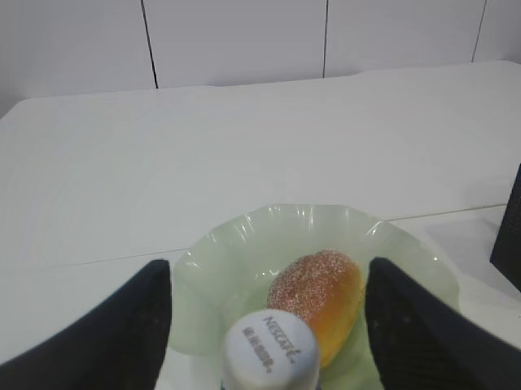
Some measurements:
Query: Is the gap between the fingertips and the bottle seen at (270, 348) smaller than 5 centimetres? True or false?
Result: True.
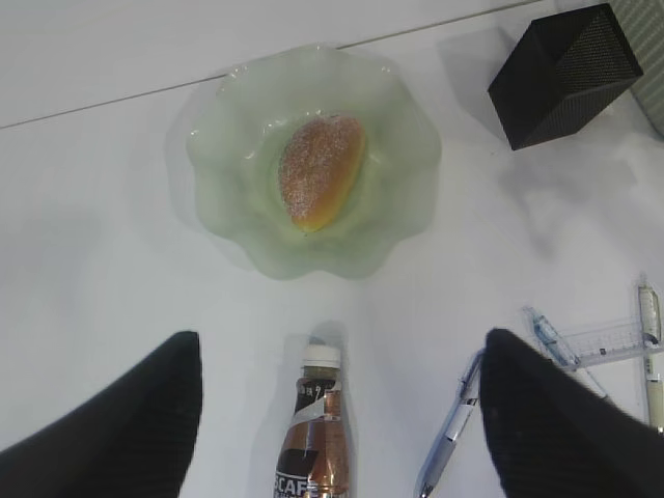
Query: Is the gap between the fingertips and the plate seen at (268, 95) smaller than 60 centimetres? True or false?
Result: True.
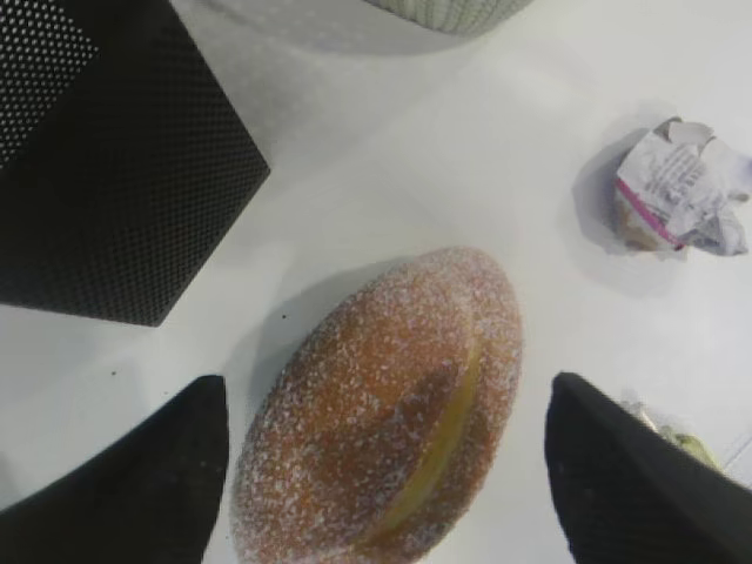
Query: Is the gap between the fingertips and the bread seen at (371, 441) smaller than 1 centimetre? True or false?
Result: False.
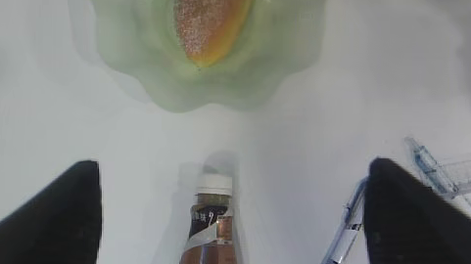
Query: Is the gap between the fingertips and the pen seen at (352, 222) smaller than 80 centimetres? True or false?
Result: True.
